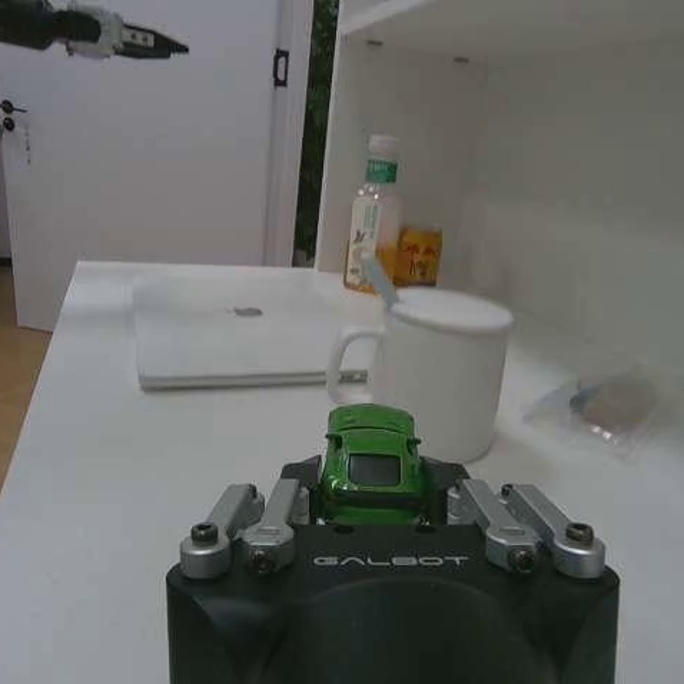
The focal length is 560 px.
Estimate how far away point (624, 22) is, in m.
0.522
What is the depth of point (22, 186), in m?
2.247
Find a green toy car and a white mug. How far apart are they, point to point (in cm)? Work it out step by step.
Green toy car: at (374, 490), depth ≈ 17.8 cm
White mug: at (441, 339), depth ≈ 33.5 cm
Offset in the image plane ≈ 7.0 cm
Depth offset = 33.5 - 17.8 = 15.7 cm
Straight-line distance = √(offset in the image plane² + depth offset²) = √(7.0² + 15.7²) = 17.2 cm
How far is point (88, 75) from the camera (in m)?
2.114
